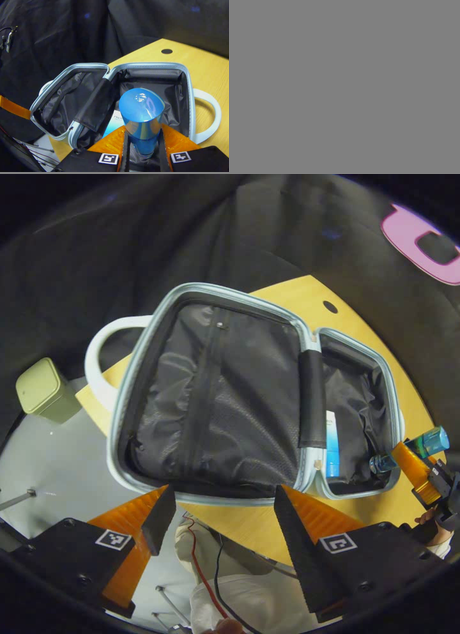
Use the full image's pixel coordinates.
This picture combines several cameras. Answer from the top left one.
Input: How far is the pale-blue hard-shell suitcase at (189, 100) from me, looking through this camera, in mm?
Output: 189 millimeters, roughly.
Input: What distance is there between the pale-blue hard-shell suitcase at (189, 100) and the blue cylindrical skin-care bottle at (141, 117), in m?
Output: Best guess: 0.177 meters.
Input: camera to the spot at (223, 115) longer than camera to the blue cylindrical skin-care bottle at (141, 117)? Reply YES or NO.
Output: YES
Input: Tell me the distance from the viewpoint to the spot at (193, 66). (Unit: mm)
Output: Depth: 350 millimeters.
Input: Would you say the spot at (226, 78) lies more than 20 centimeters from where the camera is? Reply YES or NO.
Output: YES
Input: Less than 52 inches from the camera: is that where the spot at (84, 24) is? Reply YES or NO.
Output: YES
